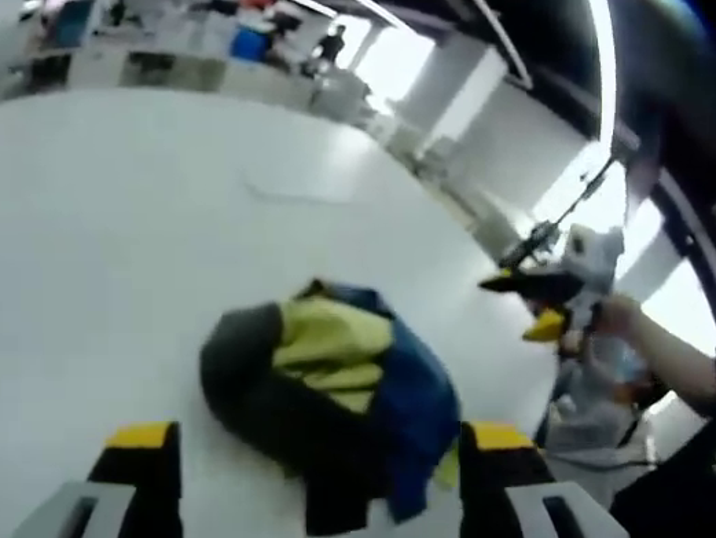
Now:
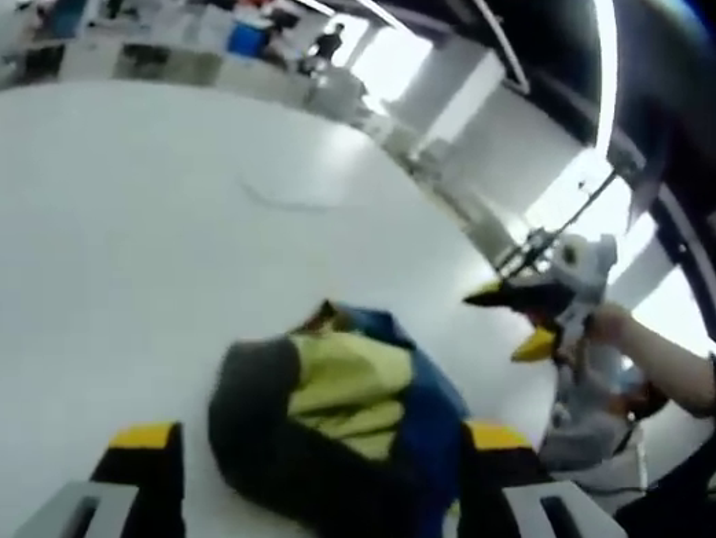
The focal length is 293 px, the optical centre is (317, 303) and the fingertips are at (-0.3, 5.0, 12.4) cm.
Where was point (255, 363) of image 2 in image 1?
[243, 323]
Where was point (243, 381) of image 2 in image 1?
[233, 334]
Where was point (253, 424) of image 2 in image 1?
[241, 375]
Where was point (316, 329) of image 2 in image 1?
[302, 299]
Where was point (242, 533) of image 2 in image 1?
[229, 474]
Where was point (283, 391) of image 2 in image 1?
[268, 346]
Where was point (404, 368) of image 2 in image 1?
[383, 332]
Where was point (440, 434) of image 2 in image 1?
[420, 398]
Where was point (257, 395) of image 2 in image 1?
[245, 349]
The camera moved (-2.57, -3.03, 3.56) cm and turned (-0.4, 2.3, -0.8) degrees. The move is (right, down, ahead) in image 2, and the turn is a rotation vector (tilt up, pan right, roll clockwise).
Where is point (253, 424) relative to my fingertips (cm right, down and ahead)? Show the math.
In image 1: (241, 375)
Lens distortion: too large to triangulate
Depth ≈ 16.6 cm
Right of the camera ≈ -3.9 cm
Down from the camera ≈ 7.4 cm
Offset = (right, down, depth) - fingertips = (-3.9, 7.4, 16.6) - (-0.3, 5.0, 12.4) = (-3.6, 2.4, 4.2) cm
If I closed now, would that point be between the fingertips? no
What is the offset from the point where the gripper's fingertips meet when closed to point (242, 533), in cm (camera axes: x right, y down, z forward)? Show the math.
In image 1: (229, 474)
Lens distortion: too large to triangulate
Depth ≈ 15.4 cm
Right of the camera ≈ -5.3 cm
Down from the camera ≈ 16.1 cm
Offset = (right, down, depth) - fingertips = (-5.3, 16.1, 15.4) - (-0.3, 5.0, 12.4) = (-5.0, 11.1, 3.0) cm
If I closed now, would that point be between the fingertips? no
